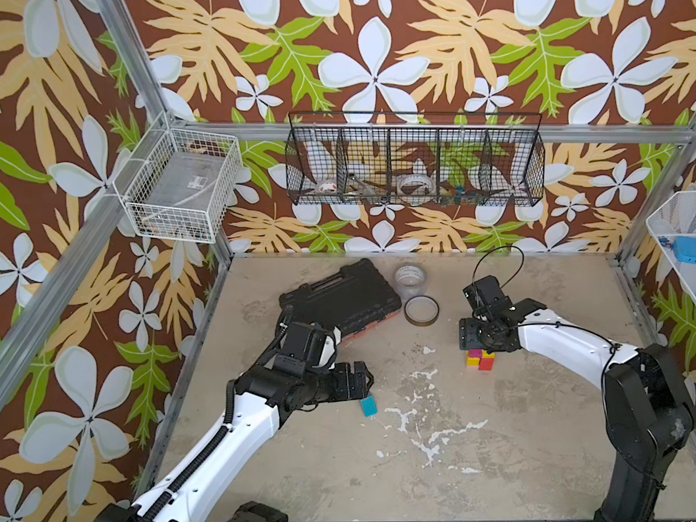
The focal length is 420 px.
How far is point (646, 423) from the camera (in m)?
0.50
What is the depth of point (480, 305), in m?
0.77
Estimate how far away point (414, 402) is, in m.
0.94
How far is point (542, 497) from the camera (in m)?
0.82
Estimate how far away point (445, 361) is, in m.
1.00
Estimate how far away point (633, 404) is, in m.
0.49
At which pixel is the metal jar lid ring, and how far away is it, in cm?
(418, 307), 110.5 cm
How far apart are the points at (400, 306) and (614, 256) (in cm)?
69.3
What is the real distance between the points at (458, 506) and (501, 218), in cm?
74.4
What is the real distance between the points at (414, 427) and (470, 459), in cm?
13.4
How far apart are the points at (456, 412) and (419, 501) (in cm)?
20.2
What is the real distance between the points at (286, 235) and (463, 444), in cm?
76.3
